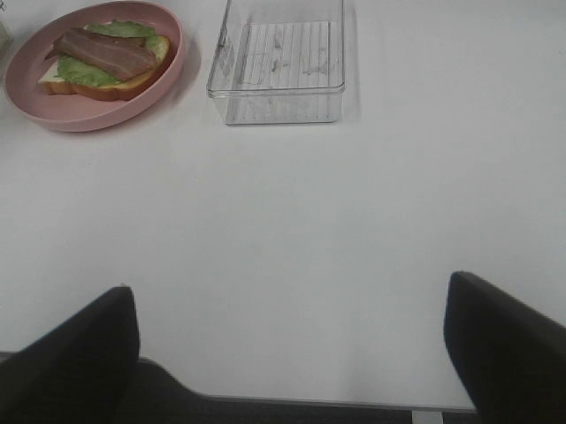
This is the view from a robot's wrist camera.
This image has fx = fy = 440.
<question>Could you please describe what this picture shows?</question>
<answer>A white tabletop holds a pink plate of bread topped with lettuce and a slice of meat, next to a clear, empty container, with dark gripper fingers at the lower edges.</answer>
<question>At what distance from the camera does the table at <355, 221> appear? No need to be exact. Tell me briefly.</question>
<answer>The camera is 37 cm from the table at <355, 221>.</answer>
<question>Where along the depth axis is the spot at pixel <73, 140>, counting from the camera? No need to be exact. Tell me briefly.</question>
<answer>About 46 cm from the camera.</answer>
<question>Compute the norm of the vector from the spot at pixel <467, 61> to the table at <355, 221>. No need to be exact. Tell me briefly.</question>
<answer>It's about 23 cm.</answer>
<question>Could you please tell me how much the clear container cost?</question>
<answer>Sorry, the photo can't show its price.</answer>
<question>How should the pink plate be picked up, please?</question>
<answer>Grip its rim gently and keep it level.</answer>
